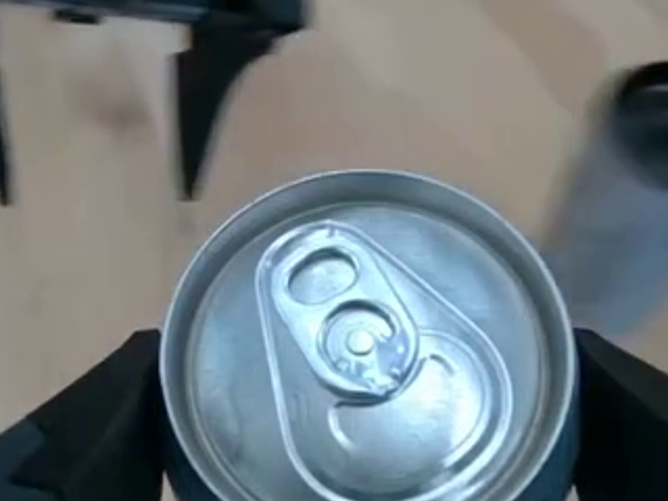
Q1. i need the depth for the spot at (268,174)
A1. I'd say 0.41 m.

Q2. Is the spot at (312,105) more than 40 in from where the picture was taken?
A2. No

